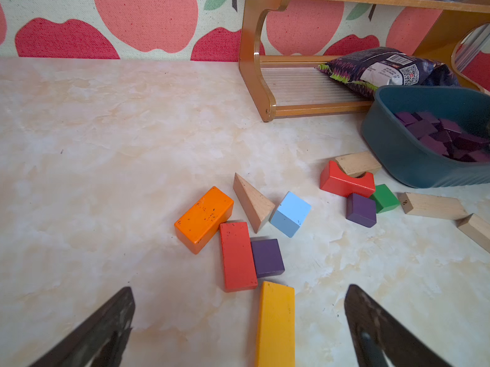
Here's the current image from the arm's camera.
Which way would a fan aimed from the yellow block seen at x=274, y=353 at the green block seen at x=386, y=201 push the air, right or left as seen by the camera?
Right.

Taking the gripper as zero, is the green block seen at x=386, y=201's sideways error toward the camera's right or left?
Right.

If a banner gradually covered the image from the bottom up, which of the green block seen at x=386, y=201 or the yellow block seen at x=274, y=353 would be hidden first?
The yellow block.

